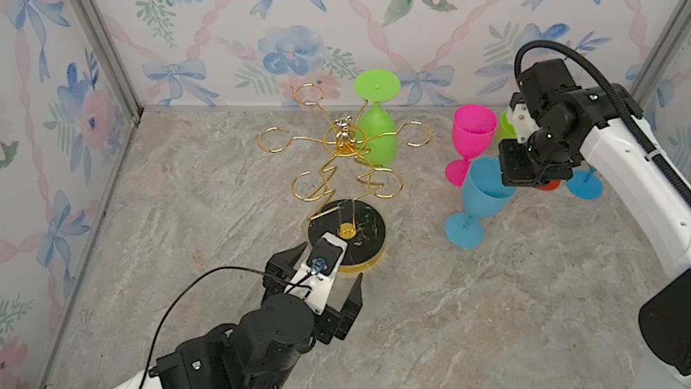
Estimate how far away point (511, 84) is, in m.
1.221
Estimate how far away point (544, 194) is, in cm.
108.1
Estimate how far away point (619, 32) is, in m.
1.111
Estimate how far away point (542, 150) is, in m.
0.700
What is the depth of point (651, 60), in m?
1.144
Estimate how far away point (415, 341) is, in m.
0.889
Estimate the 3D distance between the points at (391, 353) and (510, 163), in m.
0.379
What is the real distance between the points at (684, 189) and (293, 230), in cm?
68.8
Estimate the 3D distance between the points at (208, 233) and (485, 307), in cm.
54.6
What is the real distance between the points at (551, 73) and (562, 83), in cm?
1.9
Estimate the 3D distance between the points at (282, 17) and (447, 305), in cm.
66.0
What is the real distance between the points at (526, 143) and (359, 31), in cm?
50.1
